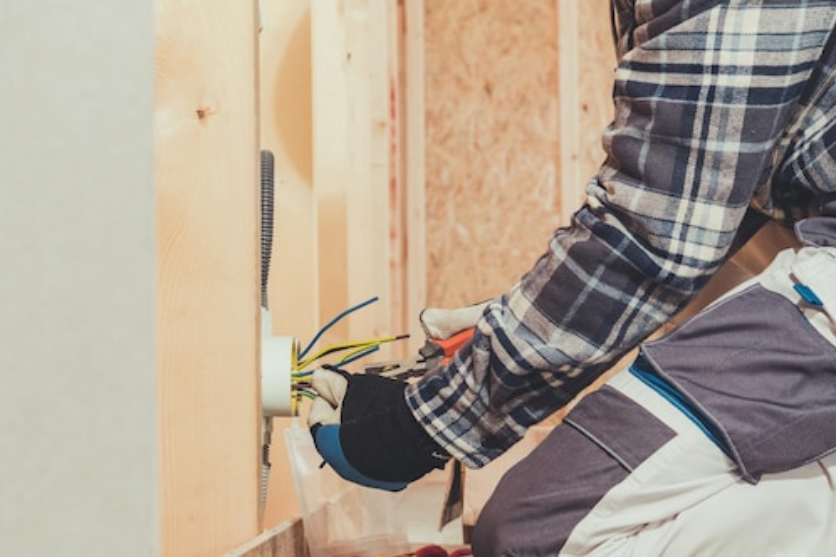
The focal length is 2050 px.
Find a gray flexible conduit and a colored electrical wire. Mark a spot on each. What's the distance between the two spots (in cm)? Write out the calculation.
Gray flexible conduit: pixel (266, 302), depth ≈ 175.9 cm
Colored electrical wire: pixel (346, 346), depth ≈ 173.5 cm
Offset in the image plane ≈ 8.1 cm
Depth offset = 175.9 − 173.5 = 2.4 cm
Total distance = √(offset in the image plane² + depth offset²) = √(8.1² + 2.4²) = 8.4 cm
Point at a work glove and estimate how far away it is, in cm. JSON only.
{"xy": [370, 430], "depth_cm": 161.4}
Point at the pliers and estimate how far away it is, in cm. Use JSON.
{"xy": [423, 358], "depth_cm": 171.8}
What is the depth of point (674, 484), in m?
1.521
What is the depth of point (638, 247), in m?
1.518
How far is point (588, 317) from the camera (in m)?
1.540
